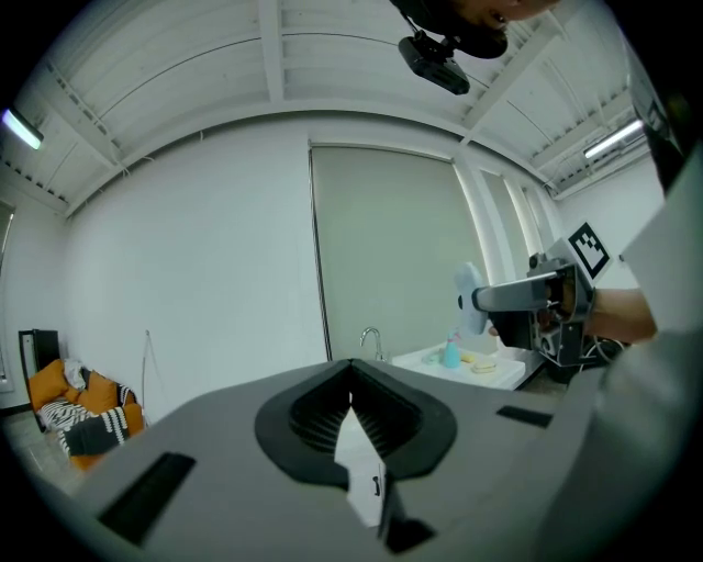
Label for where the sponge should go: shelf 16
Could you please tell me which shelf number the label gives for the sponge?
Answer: The label gives shelf 16 for the sponge.
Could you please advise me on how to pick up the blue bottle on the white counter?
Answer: Please grip it gently around its body and keep it upright, taking care not to press its top.
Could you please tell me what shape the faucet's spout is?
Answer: The faucet's spout is curved in an arch.
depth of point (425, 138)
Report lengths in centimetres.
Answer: About 128.0 centimeters.
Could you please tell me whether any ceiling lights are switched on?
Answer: Yes, there are lit ceiling lights.
